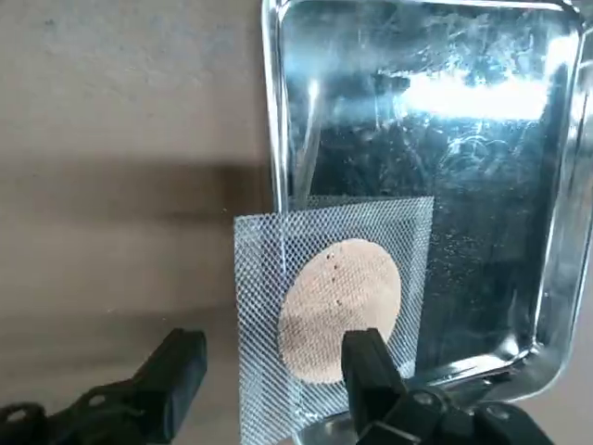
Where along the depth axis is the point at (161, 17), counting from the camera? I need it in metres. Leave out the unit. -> 0.15
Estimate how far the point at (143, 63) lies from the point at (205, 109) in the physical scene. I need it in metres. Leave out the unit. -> 0.03
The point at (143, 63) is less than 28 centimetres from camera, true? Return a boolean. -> true
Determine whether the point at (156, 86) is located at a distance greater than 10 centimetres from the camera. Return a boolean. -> true
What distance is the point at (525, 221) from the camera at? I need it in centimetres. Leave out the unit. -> 24
